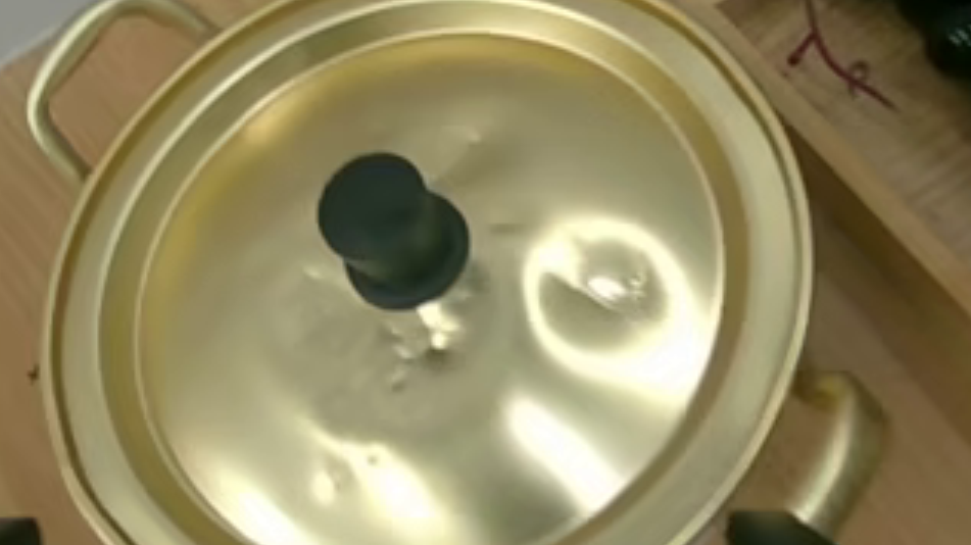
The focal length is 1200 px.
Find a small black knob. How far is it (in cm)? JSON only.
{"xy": [393, 228], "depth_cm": 23.4}
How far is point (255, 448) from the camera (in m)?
0.249
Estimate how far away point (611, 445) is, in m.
0.233
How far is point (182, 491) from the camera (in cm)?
25.1
